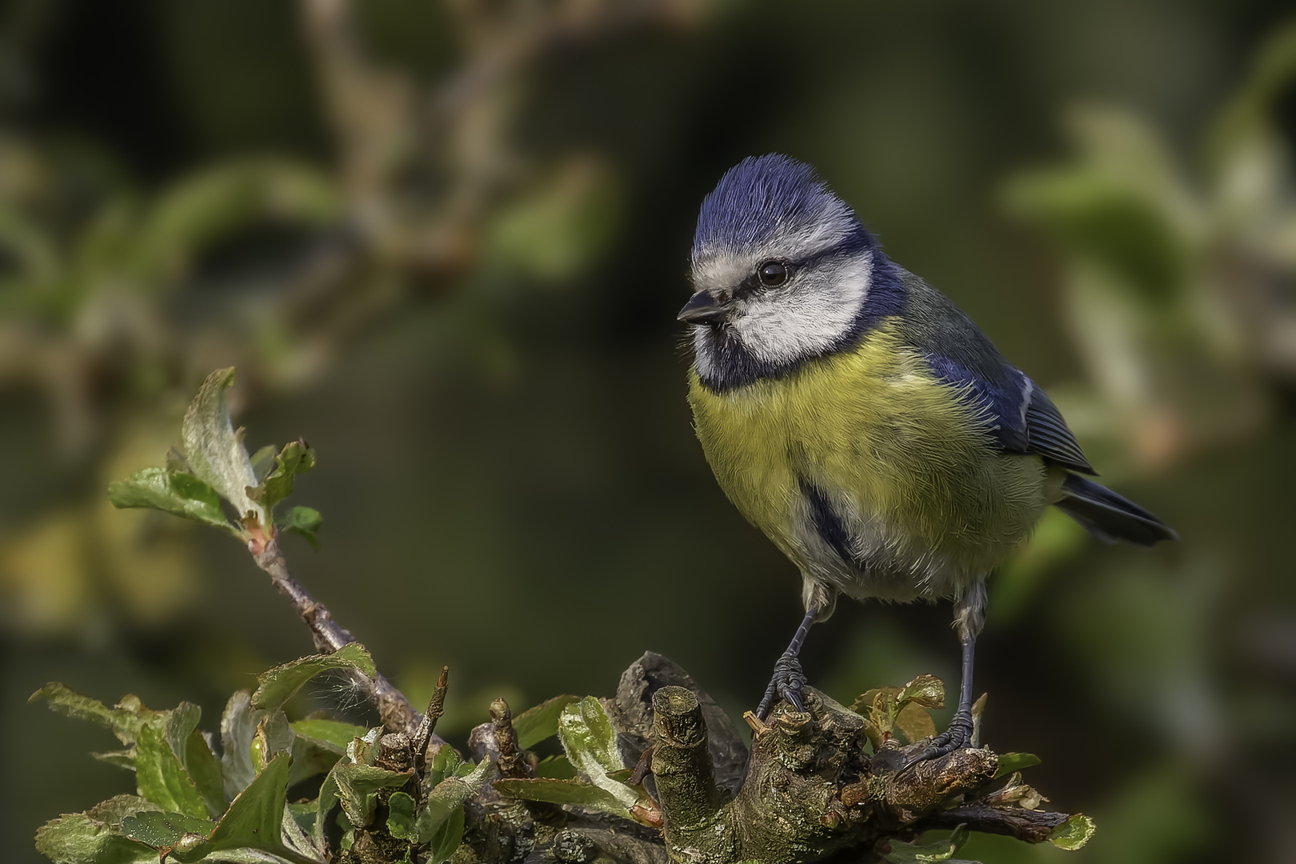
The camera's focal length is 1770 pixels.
Is the bird seen at 870,418 in excess of 10 cm from the lens? Yes or no?
yes
what depth is the point at 1127,286 at
28.4 cm
What distance is there between the bird seen at 870,418 and the point at 151,584?
12.3 cm
please estimate depth for the point at 151,584
28.6 cm
please estimate depth for the point at 1179,402
28.2 cm
How far away from the viewer does the point at 541,210 sit?
29.4 cm
Straight-line distance, the point at 541,210 to the point at 1127,286?
9.6 cm
